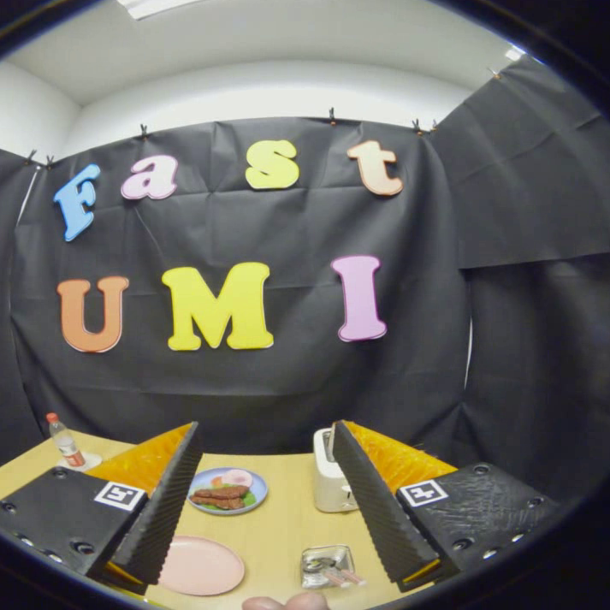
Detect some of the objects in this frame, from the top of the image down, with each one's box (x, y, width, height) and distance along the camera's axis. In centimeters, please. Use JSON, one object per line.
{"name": "yellow letter", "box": [246, 140, 53, 49], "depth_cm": 90.3}
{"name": "orange letter", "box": [347, 140, 56, 56], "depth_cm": 88.4}
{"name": "pink letter", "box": [121, 155, 57, 44], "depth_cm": 90.0}
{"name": "blue letter", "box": [54, 163, 46, 79], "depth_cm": 90.9}
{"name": "pink letter", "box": [331, 255, 56, 87], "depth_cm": 82.5}
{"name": "yellow letter", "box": [163, 263, 111, 88], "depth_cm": 85.7}
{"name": "orange letter", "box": [57, 276, 72, 76], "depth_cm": 85.4}
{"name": "clear plastic bottle", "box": [46, 412, 40, 56], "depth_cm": 48.0}
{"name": "white toaster", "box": [313, 428, 45, 84], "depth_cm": 39.6}

